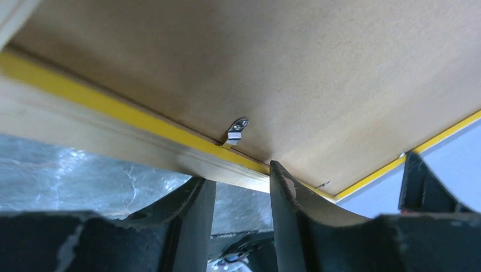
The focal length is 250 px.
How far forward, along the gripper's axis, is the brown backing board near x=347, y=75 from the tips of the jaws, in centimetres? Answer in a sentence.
Depth-wise, along the approach, the brown backing board near x=347, y=75 lies in front of the fingers by 2.6 centimetres.
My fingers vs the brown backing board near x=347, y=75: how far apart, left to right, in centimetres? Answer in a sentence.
The left-right offset of the brown backing board near x=347, y=75 with respect to the end effector is 5.7 centimetres right.
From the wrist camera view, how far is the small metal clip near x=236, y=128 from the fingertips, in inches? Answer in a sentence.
The small metal clip near x=236, y=128 is located 1.3 inches from the end effector's fingertips.
